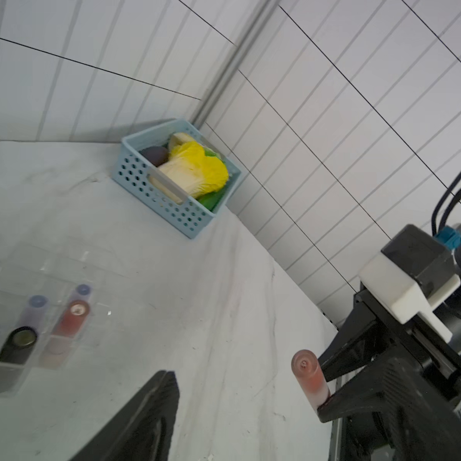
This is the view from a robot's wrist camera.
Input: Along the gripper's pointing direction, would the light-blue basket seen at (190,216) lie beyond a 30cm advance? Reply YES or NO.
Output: YES
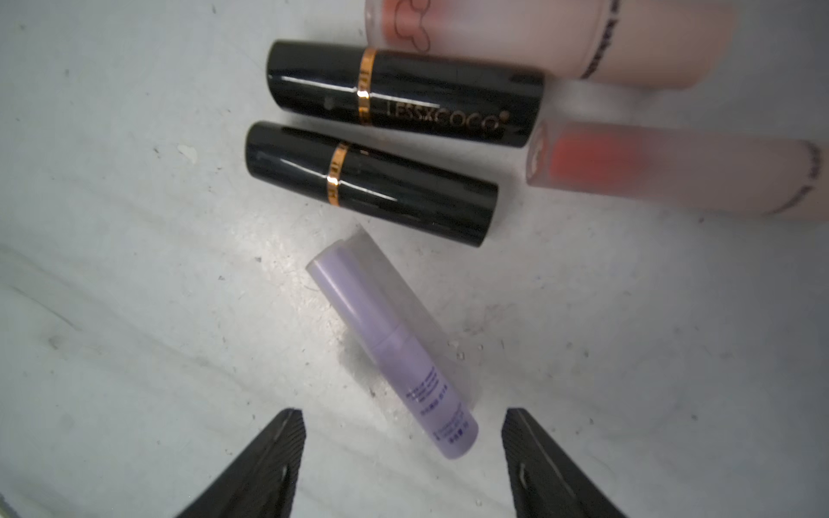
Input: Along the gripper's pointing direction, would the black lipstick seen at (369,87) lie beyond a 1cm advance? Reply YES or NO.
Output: YES
